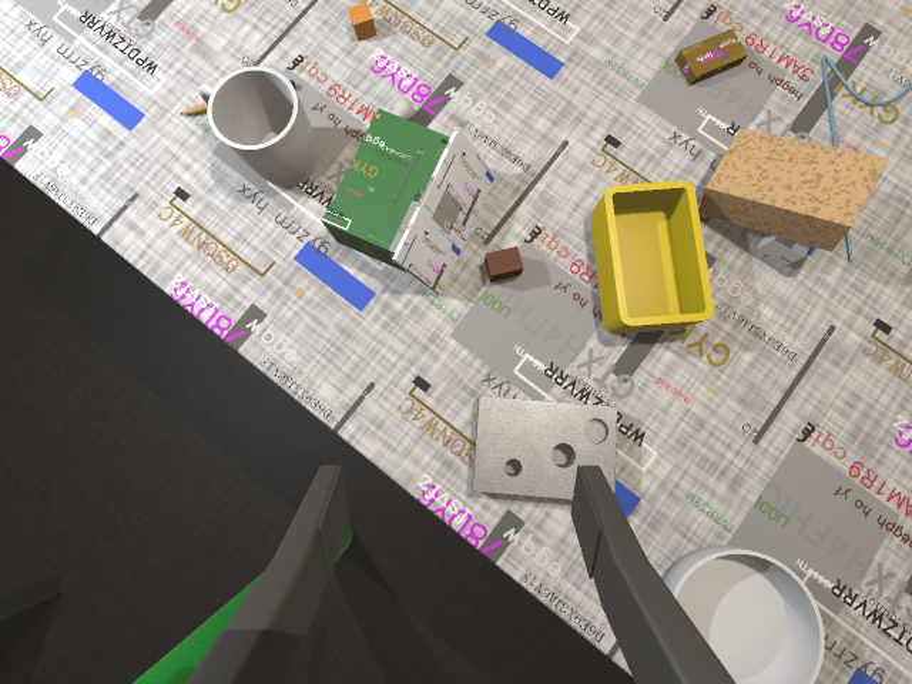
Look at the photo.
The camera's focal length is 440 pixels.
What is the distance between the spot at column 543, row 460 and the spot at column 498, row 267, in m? About 0.19m.
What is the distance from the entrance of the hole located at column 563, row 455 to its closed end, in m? About 0.02m.
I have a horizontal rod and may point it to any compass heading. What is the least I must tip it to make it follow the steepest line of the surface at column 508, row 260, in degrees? About 0°.
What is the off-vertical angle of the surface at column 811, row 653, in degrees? About 5°.
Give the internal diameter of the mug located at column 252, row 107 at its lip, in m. About 0.08m.
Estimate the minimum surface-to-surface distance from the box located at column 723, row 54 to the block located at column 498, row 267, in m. About 0.28m.
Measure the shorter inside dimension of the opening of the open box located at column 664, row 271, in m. About 0.07m.
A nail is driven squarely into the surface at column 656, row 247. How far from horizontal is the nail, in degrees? About 90°.
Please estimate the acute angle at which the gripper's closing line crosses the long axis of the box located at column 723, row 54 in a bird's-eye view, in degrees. About 24°.
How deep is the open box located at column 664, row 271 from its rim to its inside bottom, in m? About 0.04m.
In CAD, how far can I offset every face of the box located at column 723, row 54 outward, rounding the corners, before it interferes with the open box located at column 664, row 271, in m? About 0.14m.
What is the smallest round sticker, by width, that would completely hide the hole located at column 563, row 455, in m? About 0.02m.
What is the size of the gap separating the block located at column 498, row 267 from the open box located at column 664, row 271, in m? About 0.08m.
